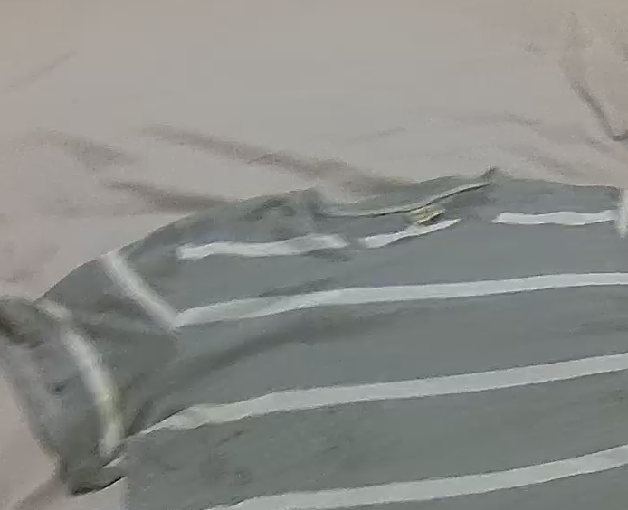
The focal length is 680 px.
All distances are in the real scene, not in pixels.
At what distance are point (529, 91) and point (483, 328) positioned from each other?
37.3 cm

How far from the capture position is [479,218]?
581mm

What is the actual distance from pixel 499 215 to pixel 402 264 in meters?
0.114

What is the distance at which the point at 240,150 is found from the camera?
0.626 metres

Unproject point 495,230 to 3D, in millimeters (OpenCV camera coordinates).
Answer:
(155, -24, 570)

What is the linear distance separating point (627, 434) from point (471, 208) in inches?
9.69

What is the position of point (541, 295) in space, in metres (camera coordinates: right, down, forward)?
(0.179, 0.028, 0.514)

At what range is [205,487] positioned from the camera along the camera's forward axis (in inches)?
15.03

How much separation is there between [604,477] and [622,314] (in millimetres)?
158

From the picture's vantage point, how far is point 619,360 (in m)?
0.470

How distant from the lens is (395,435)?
41.7 cm

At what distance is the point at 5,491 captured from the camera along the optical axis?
370 millimetres

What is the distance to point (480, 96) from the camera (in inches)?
28.55

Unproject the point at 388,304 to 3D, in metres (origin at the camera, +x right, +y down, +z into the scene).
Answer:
(0.056, 0.036, 0.503)

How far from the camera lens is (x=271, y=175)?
61.0 centimetres

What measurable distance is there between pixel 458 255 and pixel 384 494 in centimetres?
22.9

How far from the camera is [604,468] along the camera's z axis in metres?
0.399

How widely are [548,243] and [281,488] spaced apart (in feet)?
1.046
